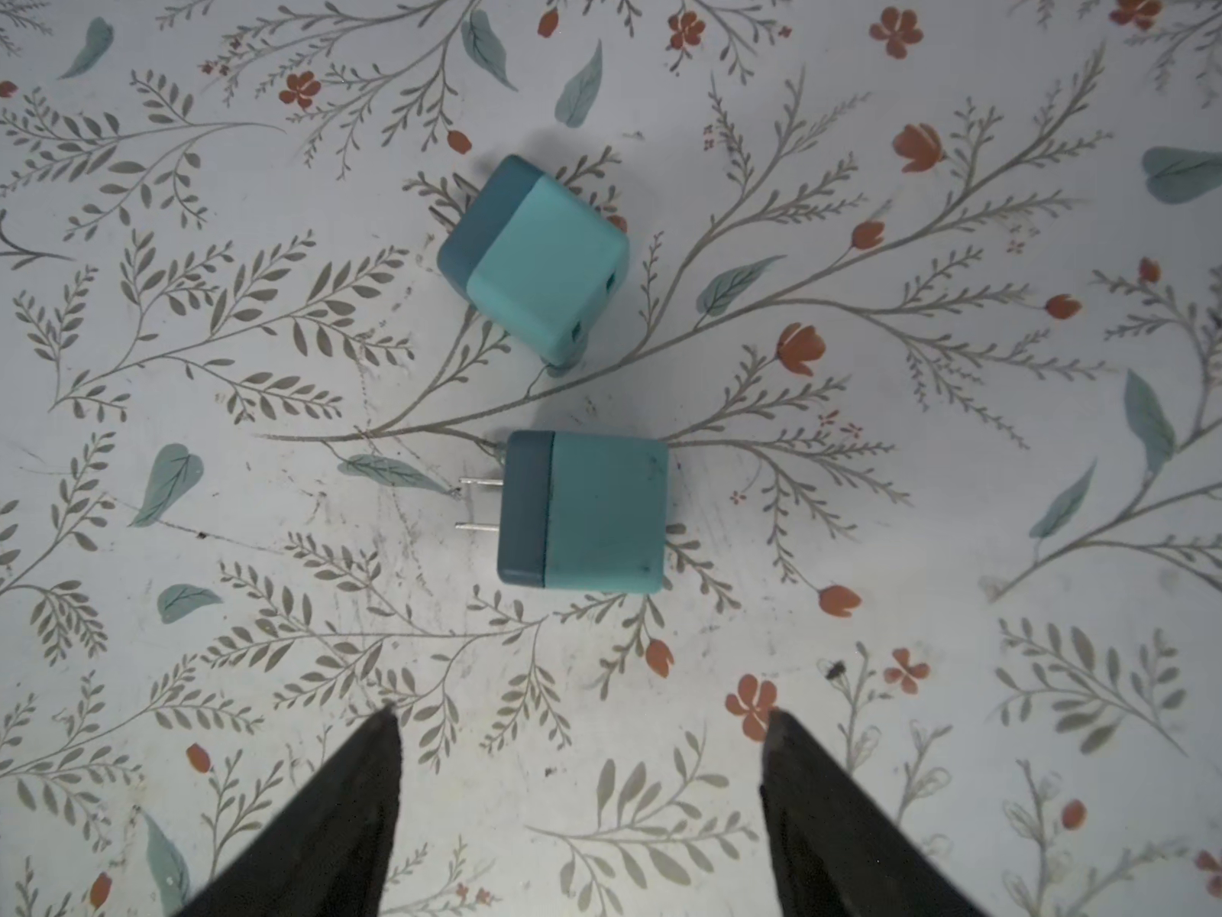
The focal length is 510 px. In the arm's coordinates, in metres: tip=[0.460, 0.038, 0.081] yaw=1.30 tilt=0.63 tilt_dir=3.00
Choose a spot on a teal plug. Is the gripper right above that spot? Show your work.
Teal plug: pixel (586, 488)
Where the gripper would land: (597, 653)
Gap right in the picture ≈ -0.001 m
Gap up in the picture ≈ 0.046 m
Picture right, in the arm's axes = (cos(yaw), sin(yaw)) = (cos(1.30), sin(1.30)) = (0.267, 0.964)
Picture up, in the arm's axes = (-sin(yaw), cos(yaw)) = (-0.964, 0.267)
Move = gap right * picture right + gap up * picture up = -0.001 * (0.267, 0.964) + 0.046 * (-0.964, 0.267) = (-0.045, 0.011) m
Goal = tip + move = (0.460, 0.038) + (-0.045, 0.011) = (0.415, 0.049) m
Distance to move = sqrt((-0.045)^2 + 0.011^2) = 0.046 m
Lined up (within 0.02 m)? 0.046 >= 0.02, so no
